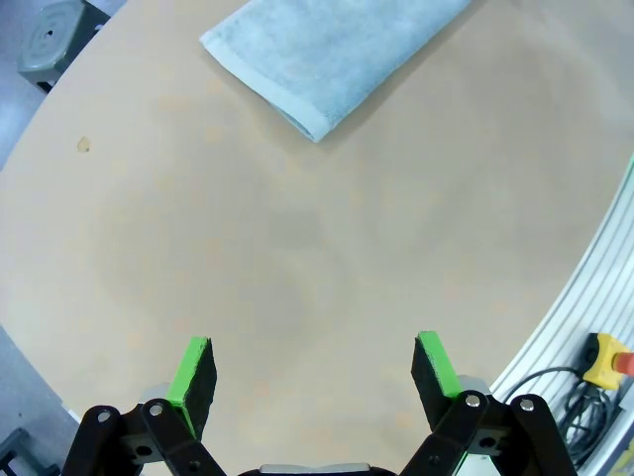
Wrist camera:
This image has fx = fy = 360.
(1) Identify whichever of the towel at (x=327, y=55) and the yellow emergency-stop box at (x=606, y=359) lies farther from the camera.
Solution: The yellow emergency-stop box.
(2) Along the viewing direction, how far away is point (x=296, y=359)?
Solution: 325 mm.
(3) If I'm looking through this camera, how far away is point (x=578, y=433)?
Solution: 464 mm.
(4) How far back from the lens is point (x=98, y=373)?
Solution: 322 mm.
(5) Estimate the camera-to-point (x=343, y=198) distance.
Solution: 322 mm.
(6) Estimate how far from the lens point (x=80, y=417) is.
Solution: 322 mm.
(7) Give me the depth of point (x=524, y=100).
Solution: 322 mm.
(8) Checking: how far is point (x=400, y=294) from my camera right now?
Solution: 325 mm.
